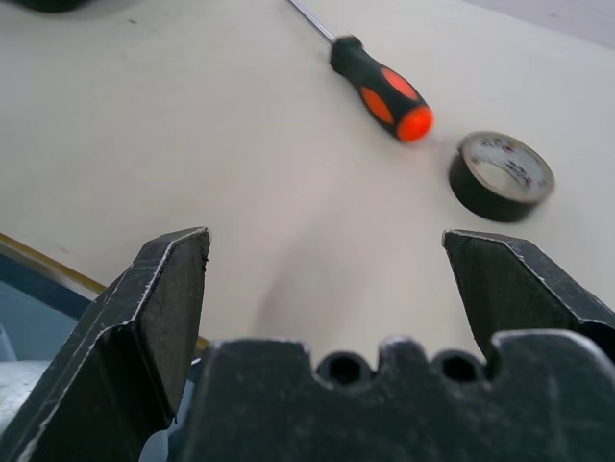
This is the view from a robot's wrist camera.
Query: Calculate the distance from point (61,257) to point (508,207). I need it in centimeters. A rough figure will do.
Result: 20 centimeters
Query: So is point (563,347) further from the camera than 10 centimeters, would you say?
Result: no
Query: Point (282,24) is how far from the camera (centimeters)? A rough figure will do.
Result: 28 centimeters
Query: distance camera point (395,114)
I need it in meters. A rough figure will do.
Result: 0.22 meters
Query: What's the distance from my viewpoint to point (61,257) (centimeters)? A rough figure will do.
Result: 14 centimeters
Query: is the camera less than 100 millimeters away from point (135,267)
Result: yes
